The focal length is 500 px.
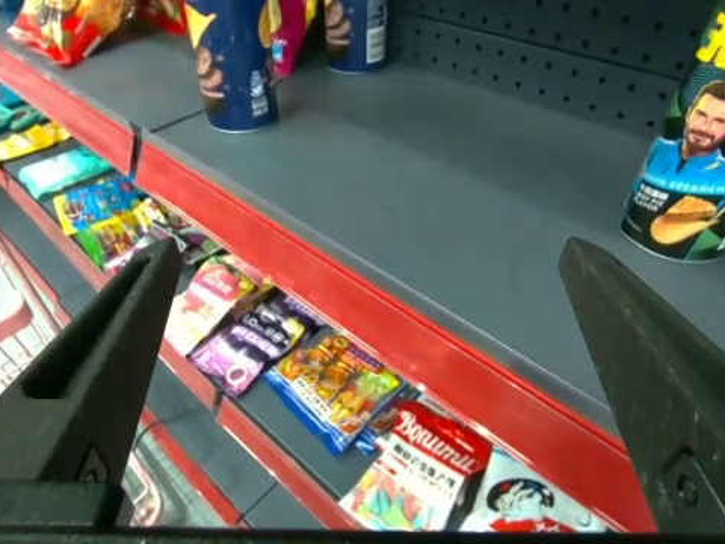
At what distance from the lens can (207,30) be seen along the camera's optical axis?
378 mm

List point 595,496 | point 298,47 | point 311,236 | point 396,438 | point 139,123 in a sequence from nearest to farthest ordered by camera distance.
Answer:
point 595,496 → point 311,236 → point 139,123 → point 298,47 → point 396,438

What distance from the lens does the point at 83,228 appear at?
94.6cm

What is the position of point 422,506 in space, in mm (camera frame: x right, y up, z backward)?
(69, -274, -588)

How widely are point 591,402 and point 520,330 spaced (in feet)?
0.164

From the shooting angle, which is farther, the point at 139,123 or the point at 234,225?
the point at 139,123

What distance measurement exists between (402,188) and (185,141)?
0.194m

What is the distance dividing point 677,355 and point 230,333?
748mm

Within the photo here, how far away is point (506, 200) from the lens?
373 millimetres

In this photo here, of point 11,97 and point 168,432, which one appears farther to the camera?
point 11,97

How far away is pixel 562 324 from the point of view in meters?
0.284

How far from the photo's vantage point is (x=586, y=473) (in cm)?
24.7

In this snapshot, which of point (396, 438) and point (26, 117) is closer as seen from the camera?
point (396, 438)

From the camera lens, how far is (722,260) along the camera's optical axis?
1.092ft

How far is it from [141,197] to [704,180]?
0.999m

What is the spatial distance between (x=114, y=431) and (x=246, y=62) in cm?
37.1

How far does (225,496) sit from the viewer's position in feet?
3.306

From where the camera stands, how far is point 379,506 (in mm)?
601

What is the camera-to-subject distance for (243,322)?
0.803 meters

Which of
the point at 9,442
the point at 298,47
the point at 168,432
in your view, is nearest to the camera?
the point at 9,442

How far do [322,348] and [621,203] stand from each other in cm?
47.0

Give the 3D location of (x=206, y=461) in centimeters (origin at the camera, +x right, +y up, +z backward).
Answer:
(-33.7, -41.0, -105.9)

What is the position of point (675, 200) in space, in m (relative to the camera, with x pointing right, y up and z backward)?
(0.183, 0.042, -0.306)
